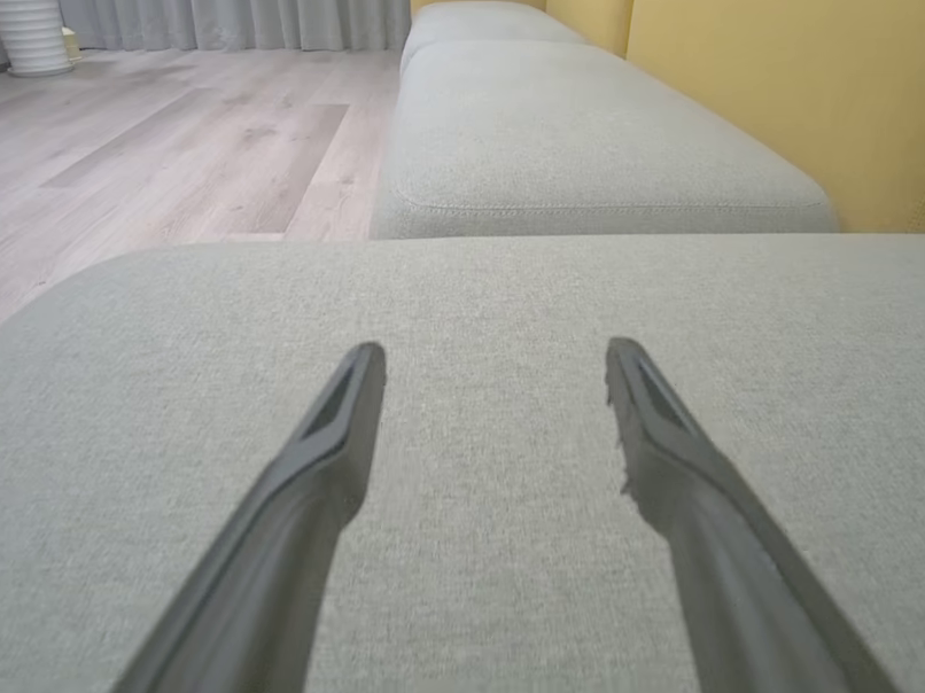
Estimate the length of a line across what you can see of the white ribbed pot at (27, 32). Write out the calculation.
Actual span ≈ 27.8 cm
Endpoints: (1, 38), (62, 25)
Span in pixels = √((62 − 1)² + (38 − 25)²) = 62 px
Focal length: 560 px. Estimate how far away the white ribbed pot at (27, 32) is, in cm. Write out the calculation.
Distance = focal length × actual span ÷ span in pixels = 560 × 27.8 ÷ 62 = 251.1 cm
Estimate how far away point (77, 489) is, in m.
0.238
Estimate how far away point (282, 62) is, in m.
3.141
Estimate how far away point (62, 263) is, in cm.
114.6
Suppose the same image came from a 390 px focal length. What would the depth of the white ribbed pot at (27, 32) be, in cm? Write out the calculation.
Distance = focal length × actual span ÷ span in pixels = 390 × 27.8 ÷ 62 = 174.9 cm
